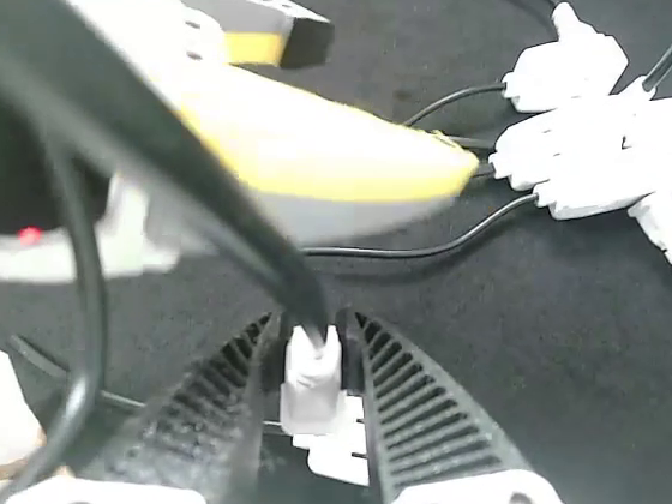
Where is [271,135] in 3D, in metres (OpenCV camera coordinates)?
(-0.010, -0.018, 0.086)

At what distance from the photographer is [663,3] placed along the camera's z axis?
310 millimetres

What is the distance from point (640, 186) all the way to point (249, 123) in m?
0.202

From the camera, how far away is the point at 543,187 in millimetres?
242

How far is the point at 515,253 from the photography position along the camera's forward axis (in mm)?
245

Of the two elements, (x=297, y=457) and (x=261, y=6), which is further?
(x=297, y=457)

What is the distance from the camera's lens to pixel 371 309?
0.236m

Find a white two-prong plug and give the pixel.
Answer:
(311, 390)

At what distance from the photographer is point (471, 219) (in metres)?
0.253

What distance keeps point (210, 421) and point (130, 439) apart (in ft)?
0.041

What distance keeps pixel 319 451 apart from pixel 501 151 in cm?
15.4

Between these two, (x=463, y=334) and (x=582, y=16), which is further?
(x=582, y=16)

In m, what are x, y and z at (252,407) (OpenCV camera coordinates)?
(-0.015, 0.028, 0.098)

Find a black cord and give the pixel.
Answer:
(283,280)

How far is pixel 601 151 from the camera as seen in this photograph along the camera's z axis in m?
0.240

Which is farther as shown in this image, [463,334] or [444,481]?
[463,334]

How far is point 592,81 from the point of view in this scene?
0.263m

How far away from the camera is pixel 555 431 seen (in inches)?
8.38

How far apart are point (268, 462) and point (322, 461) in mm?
22
